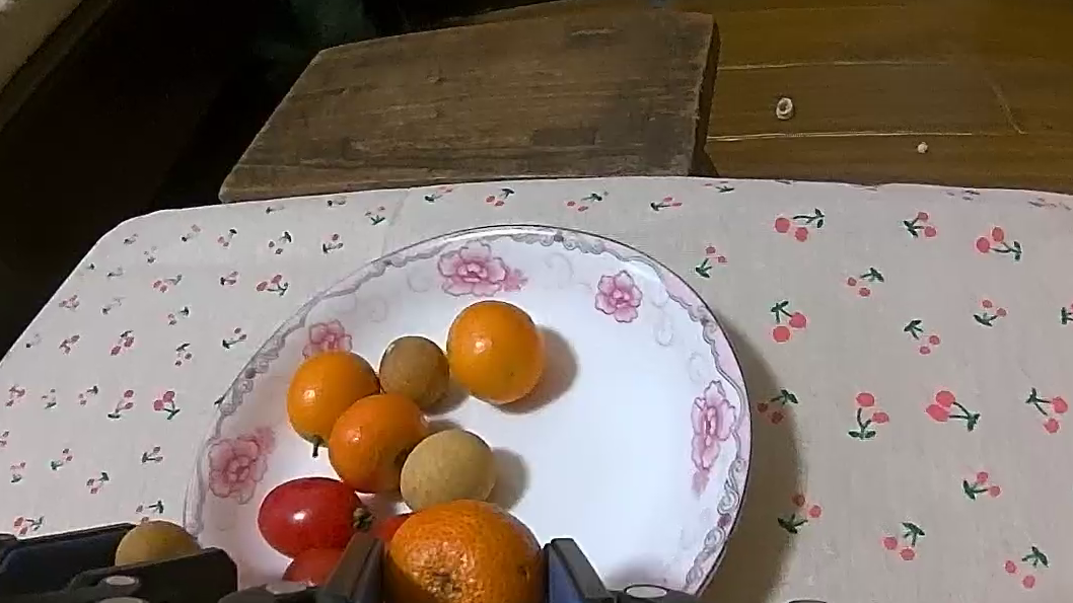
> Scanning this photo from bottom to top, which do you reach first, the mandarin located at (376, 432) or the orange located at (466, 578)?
the orange
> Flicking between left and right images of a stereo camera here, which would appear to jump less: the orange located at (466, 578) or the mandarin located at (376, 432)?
the mandarin
